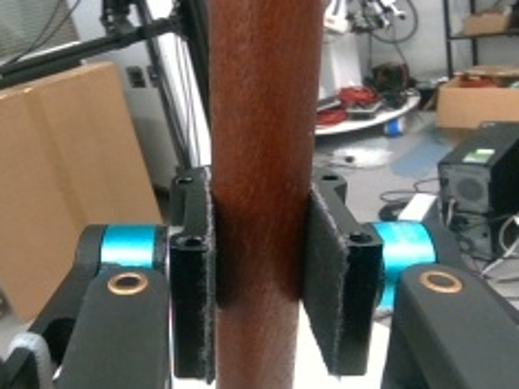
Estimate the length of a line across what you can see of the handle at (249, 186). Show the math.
Actual size ≈ 1.9 cm
Edge pixels: (213, 185), (309, 190)
Size in pixels = √((309 - 213)² + (190 - 185)²) = 96 px
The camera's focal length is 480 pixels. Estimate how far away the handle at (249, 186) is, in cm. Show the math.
Distance from the camera = focal length × actual size / size in pixels = 480 × 1.9 / 96 = 9.5 cm
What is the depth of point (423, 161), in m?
2.407
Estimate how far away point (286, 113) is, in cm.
8.6
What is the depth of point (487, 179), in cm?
146.5
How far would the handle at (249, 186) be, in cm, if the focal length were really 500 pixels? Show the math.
Distance from the camera = focal length × actual size / size in pixels = 500 × 1.9 / 96 = 9.9 cm
